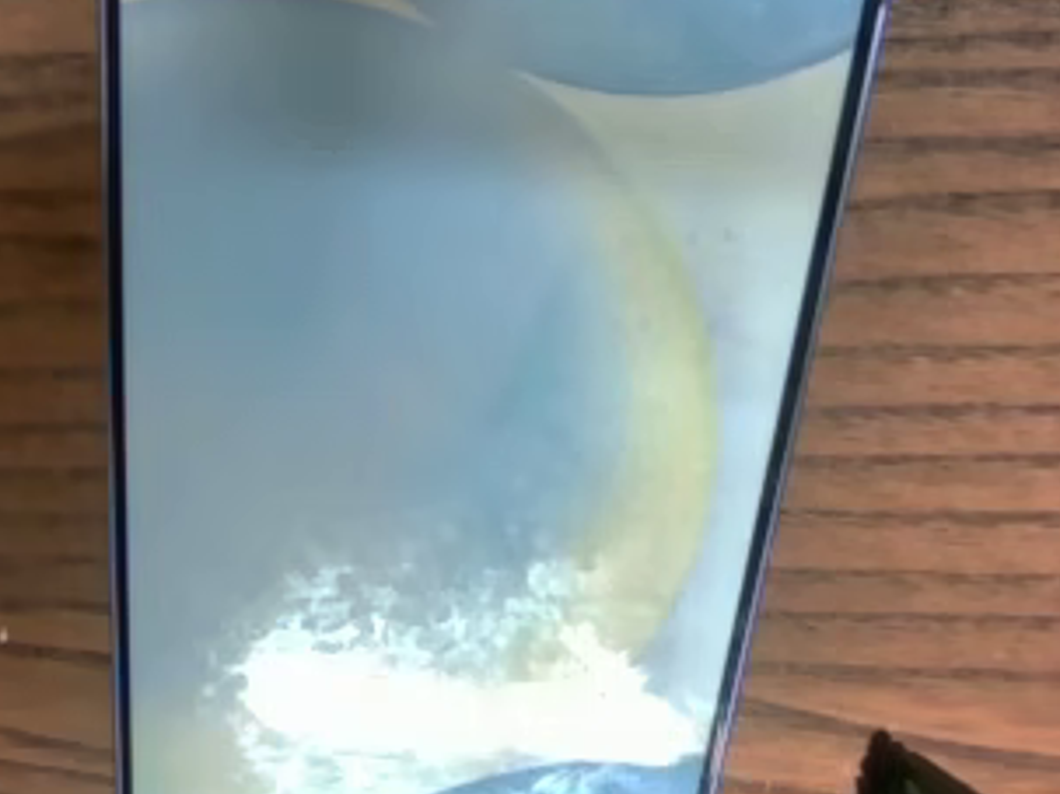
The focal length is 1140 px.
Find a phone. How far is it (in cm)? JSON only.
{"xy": [484, 43], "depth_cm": 10.7}
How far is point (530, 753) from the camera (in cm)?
13.5
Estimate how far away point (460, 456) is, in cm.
12.2
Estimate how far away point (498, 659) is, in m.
0.131
